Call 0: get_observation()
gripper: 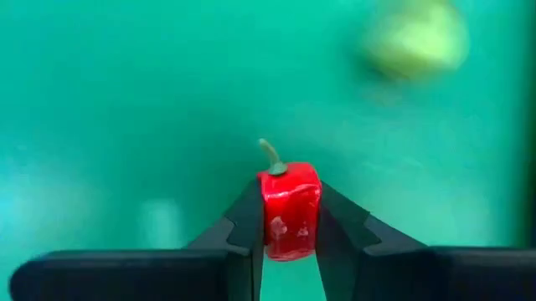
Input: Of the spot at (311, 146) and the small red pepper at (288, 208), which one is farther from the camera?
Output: spot at (311, 146)
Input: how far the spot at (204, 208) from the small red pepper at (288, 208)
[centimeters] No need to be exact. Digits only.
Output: 5
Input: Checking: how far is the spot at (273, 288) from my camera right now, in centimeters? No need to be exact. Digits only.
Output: 13
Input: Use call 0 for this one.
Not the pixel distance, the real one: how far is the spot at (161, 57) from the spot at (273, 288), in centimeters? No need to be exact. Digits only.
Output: 12
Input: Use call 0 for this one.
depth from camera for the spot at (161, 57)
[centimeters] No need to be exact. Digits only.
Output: 12
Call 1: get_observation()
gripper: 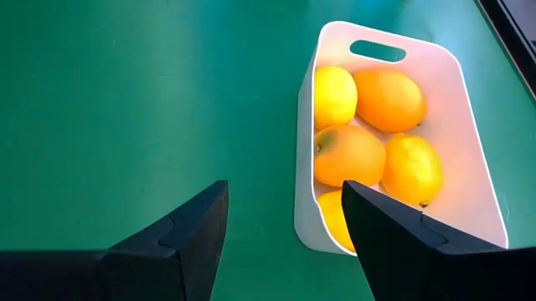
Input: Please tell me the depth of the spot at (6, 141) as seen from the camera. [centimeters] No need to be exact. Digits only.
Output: 22
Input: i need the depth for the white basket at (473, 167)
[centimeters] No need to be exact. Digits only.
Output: 24
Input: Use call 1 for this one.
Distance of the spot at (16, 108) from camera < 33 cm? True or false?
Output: True
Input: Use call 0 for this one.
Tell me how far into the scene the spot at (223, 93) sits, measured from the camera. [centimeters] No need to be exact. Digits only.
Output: 12
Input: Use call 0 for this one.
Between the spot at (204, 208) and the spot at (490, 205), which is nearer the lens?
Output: spot at (204, 208)
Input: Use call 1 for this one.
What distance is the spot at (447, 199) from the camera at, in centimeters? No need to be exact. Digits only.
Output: 23
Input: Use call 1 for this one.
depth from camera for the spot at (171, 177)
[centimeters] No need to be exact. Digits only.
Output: 24
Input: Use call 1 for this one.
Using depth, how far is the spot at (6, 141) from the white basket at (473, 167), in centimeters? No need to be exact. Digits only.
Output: 40
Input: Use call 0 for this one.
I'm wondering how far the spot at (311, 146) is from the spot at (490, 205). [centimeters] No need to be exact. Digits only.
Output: 11
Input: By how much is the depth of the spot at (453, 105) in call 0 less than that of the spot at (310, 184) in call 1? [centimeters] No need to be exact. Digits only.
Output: 6
